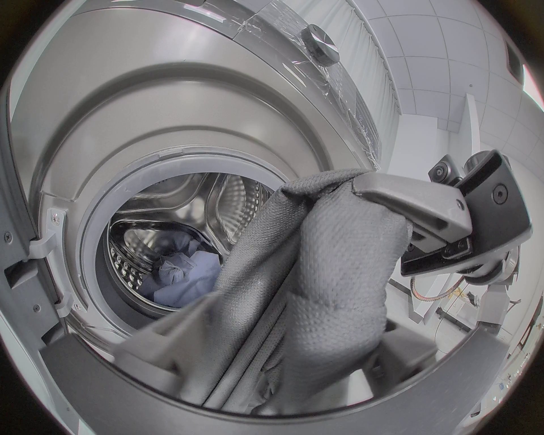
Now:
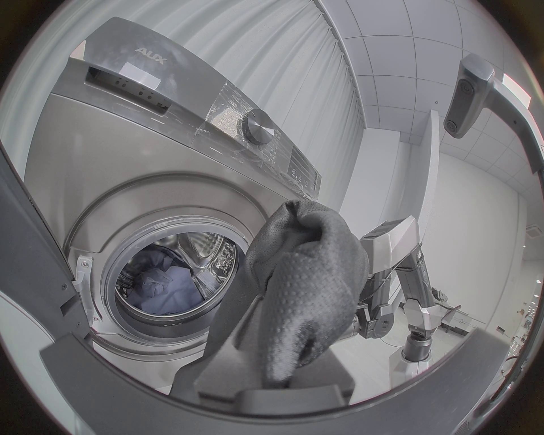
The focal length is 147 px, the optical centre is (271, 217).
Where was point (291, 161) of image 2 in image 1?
[356, 103]
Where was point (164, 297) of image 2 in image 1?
[184, 286]
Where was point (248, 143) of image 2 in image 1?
[311, 57]
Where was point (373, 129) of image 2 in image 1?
[409, 115]
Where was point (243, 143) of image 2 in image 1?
[305, 53]
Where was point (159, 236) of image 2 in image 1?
[165, 173]
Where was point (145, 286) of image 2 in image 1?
[162, 271]
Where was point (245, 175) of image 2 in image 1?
[307, 100]
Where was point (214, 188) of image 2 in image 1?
[263, 110]
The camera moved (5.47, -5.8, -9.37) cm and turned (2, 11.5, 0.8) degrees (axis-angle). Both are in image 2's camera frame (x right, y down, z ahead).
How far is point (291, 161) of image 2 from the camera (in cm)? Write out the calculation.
Same point in image 1: (356, 103)
Lens distortion: too large to triangulate
Estimated depth ≈ 30.5 cm
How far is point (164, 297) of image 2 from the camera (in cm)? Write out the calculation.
Same point in image 1: (184, 286)
Lens distortion: too large to triangulate
Estimated depth ≈ 32.7 cm
